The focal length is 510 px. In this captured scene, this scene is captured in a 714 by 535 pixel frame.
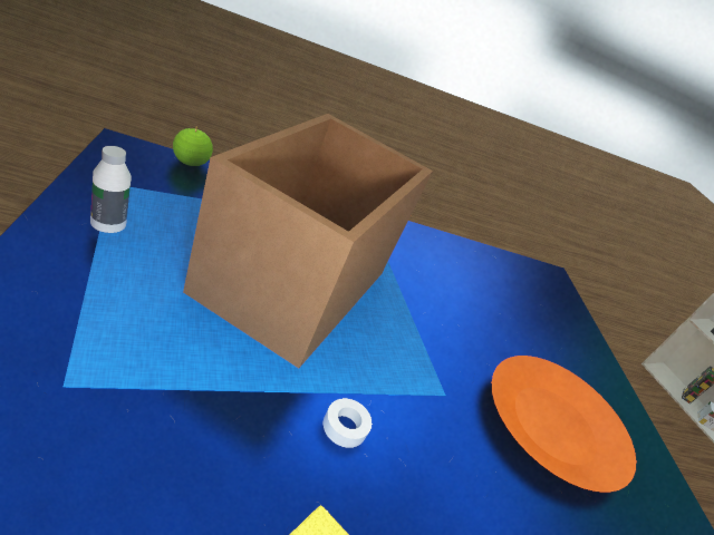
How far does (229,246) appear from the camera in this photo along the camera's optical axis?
2.119 ft

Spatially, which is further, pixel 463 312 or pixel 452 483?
pixel 463 312

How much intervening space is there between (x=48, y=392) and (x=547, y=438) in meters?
0.654

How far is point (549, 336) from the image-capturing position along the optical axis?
3.175 ft

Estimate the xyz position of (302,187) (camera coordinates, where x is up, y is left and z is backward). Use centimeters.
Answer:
(13.9, 9.4, -88.1)

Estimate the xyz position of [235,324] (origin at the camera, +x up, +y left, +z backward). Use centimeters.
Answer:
(-8.0, 16.8, -70.3)

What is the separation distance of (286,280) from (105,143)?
1.819 feet

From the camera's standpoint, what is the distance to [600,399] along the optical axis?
83.3cm

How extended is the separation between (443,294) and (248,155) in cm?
46.9

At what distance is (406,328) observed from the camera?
2.737ft

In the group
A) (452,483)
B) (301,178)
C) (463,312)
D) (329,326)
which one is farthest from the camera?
(463,312)

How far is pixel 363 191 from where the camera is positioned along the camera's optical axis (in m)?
0.858

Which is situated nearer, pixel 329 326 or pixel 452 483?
pixel 452 483

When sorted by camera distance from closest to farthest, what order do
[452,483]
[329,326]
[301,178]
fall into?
[452,483] → [329,326] → [301,178]

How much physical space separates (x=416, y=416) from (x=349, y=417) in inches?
4.00

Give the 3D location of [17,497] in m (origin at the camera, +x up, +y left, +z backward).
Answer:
(-0.208, 0.307, -0.457)

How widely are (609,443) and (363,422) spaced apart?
41.3cm

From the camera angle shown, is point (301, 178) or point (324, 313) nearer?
point (324, 313)

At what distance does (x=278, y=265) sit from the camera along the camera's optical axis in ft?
2.049

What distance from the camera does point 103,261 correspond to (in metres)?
0.714

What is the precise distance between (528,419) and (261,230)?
0.487 metres

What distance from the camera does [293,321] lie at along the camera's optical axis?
65.4cm

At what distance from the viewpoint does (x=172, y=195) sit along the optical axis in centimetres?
89.1
